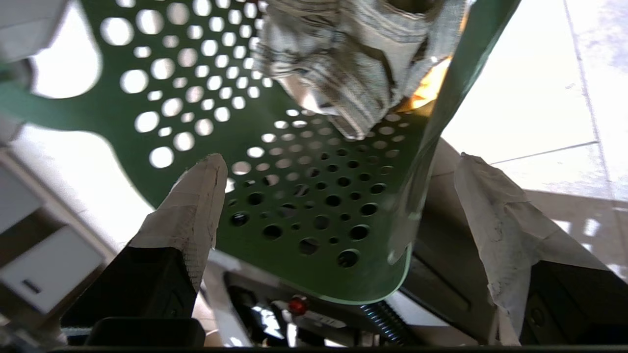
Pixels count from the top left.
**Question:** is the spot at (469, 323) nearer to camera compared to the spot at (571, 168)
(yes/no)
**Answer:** yes

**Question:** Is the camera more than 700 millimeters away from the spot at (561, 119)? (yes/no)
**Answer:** no

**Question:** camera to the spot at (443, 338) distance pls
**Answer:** 335 millimeters

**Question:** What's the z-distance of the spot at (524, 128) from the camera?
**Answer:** 395 millimeters

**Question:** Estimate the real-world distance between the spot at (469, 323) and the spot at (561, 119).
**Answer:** 263 millimeters

